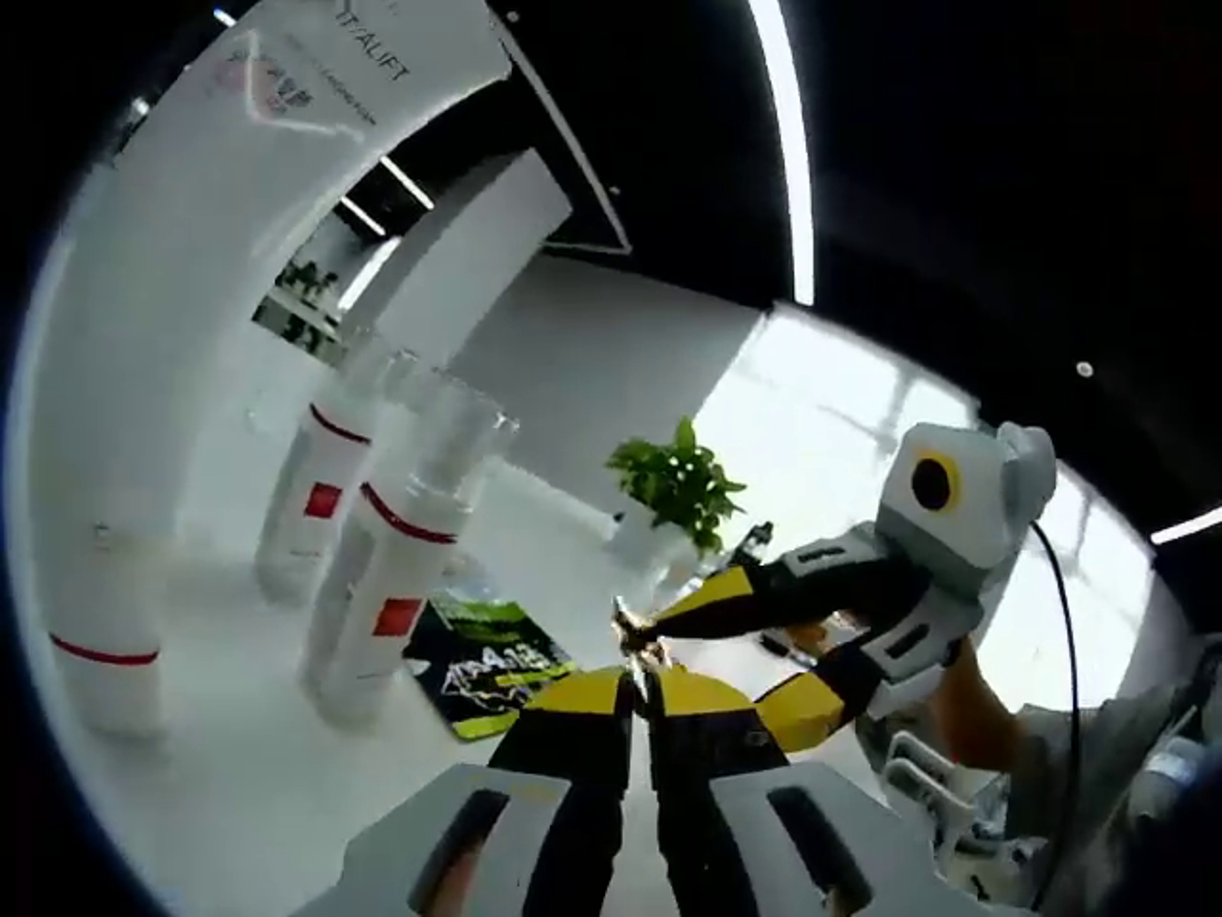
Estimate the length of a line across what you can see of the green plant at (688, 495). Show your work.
Actual size: about 29.7 cm
Edges: (644, 440), (717, 531)
Size in pixels = sqrt((717 - 644)^2 + (531 - 440)^2) = 117 px
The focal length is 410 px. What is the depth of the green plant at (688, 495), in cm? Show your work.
Depth = focal length * actual size / size in pixels = 410 * 29.7 / 117 = 104.1 cm
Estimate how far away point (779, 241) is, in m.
2.215
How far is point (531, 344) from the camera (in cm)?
323.6
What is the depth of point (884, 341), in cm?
231.3
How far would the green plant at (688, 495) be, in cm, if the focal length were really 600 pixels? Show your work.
Depth = focal length * actual size / size in pixels = 600 * 29.7 / 117 = 152.3 cm
